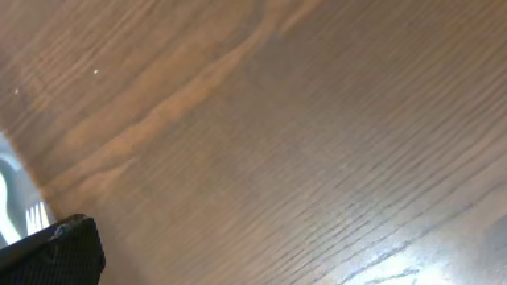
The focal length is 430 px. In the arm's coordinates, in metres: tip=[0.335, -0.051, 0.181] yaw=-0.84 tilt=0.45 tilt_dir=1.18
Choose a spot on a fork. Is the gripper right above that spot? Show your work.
Fork: at (37, 215)
Where the gripper would land: (361, 145)
Offset right in the picture ≈ -0.254 m
Offset up in the picture ≈ -0.065 m
Picture right, in the arm's axes = (cos(yaw), sin(yaw)) = (cos(-0.84), sin(-0.84)) = (0.667, -0.745)
Picture up, in the arm's axes = (-sin(yaw), cos(yaw)) = (0.745, 0.667)
Move = offset right × picture right + offset up × picture up = -0.254 × (0.667, -0.745) + (-0.065) × (0.745, 0.667) = (-0.218, 0.146) m
Target = tip + move = (0.335, -0.051) + (-0.218, 0.146) = (0.117, 0.095) m
Distance to move = √((-0.218)² + 0.146²) = 0.262 m
Lined up (within 0.02 m)? 0.262 ≥ 0.02, so no
